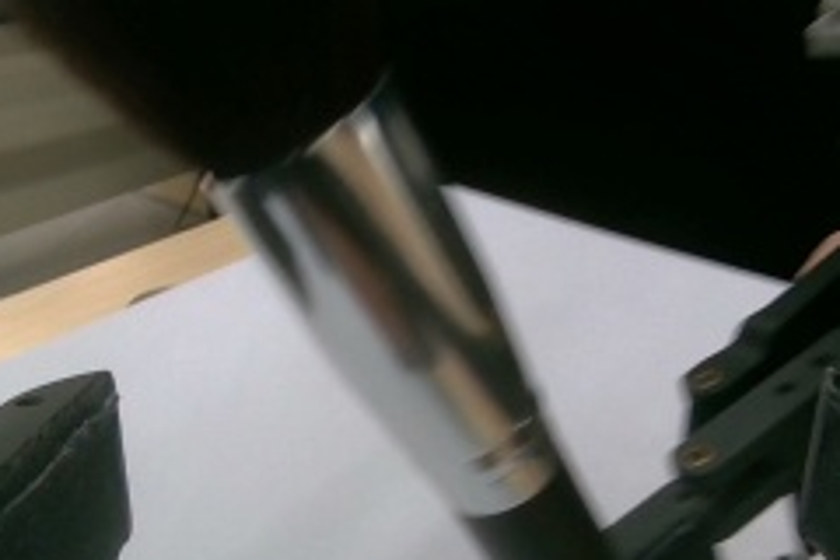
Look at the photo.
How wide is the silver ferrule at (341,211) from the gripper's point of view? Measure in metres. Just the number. 0.015
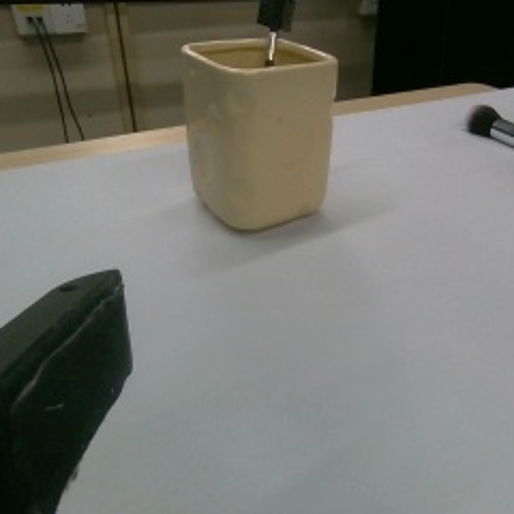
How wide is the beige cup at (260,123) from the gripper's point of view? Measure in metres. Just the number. 0.095
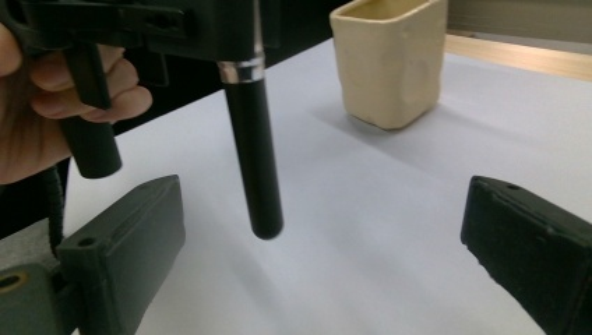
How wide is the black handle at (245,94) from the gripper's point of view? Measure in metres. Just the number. 0.014
